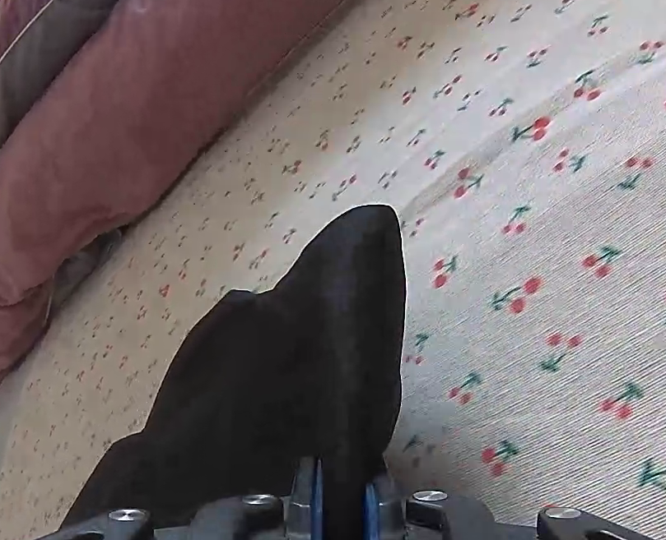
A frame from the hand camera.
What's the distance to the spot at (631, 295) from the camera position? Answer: 0.163 metres.
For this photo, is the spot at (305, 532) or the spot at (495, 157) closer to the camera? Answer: The spot at (305, 532).
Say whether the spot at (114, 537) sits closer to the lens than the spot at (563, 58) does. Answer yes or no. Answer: Yes.
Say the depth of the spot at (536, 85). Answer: 0.250 metres.
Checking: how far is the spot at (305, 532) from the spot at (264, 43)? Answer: 0.516 metres.
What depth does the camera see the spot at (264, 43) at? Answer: 0.536 metres.
